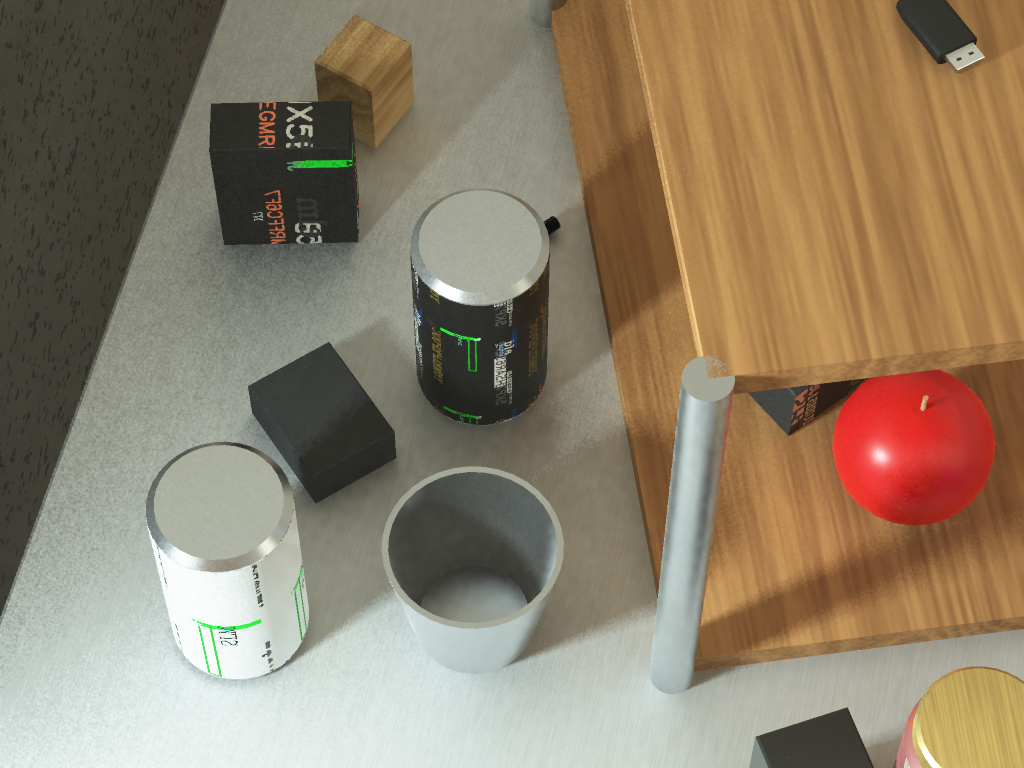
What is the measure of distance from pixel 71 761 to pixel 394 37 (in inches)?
16.36

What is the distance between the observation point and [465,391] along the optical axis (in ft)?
4.460

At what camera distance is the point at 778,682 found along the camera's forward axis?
1.321 metres

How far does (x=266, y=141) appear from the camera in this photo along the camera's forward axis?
1375 mm

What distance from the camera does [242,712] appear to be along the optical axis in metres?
1.312

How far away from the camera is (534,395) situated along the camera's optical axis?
138.8 centimetres

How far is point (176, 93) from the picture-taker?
1877 mm

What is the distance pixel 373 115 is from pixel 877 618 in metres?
0.377

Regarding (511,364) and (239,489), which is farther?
(511,364)

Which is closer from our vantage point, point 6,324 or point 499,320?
point 499,320

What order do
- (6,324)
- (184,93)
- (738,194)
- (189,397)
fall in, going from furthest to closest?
(184,93)
(6,324)
(189,397)
(738,194)

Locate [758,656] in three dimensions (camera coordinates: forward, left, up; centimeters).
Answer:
(131.9, -11.8, -13.0)

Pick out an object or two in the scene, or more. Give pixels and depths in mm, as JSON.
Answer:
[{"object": "plug", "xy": [941, 33], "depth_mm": 1160}, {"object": "block", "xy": [367, 77], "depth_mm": 1436}]

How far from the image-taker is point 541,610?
1.285 meters

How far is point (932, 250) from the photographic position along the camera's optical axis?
111.4 centimetres

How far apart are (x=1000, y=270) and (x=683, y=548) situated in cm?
18.6

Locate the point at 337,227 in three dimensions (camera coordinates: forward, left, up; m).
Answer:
(1.434, 0.091, 0.081)

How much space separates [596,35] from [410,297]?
0.615 ft
